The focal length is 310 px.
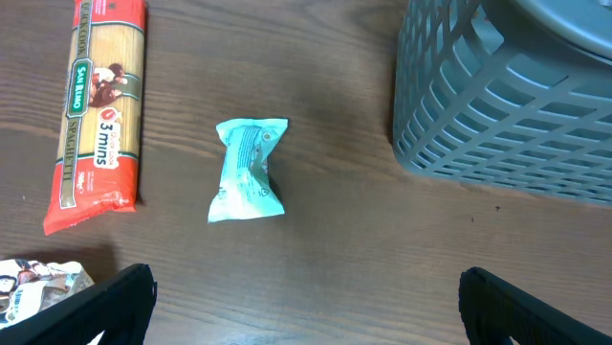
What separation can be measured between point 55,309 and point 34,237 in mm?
365

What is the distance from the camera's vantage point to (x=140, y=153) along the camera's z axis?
14.63 inches

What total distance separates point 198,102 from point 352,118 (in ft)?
0.66

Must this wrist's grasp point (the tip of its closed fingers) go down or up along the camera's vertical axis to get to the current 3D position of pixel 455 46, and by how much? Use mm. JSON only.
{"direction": "up", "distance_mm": 112}

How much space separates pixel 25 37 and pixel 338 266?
0.50 meters

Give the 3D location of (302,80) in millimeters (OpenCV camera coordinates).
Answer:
(-7, -124, 421)

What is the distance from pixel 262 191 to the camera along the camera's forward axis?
32.3 cm

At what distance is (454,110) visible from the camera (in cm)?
22.3

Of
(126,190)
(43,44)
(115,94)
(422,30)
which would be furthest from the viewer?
(43,44)

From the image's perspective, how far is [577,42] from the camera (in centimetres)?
11.7

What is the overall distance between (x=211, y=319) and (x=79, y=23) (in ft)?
1.31

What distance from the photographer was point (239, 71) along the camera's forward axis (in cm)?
41.8

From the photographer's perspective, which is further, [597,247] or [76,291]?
[597,247]

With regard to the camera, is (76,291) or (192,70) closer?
(76,291)

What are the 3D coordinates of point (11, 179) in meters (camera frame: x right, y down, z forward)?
(-0.338, 0.008, 0.351)

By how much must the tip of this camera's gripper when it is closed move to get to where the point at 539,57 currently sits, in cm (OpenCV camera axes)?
(11.1, -8.8, 5.1)

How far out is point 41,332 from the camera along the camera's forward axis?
5.8 cm

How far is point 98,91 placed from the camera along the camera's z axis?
35.9cm

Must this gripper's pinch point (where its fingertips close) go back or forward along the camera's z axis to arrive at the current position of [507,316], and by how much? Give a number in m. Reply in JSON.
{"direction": "back", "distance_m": 0.023}

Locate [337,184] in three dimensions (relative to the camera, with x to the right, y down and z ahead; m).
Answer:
(0.035, 0.014, 0.379)

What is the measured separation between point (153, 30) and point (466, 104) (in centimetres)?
41.9

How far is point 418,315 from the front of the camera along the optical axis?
33.9 cm

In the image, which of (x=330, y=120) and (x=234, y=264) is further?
(x=330, y=120)

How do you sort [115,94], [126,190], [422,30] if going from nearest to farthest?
[422,30] < [126,190] < [115,94]

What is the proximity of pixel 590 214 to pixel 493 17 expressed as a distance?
0.39m

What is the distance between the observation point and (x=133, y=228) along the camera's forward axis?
0.34 meters

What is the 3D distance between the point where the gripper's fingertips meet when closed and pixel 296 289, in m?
0.26
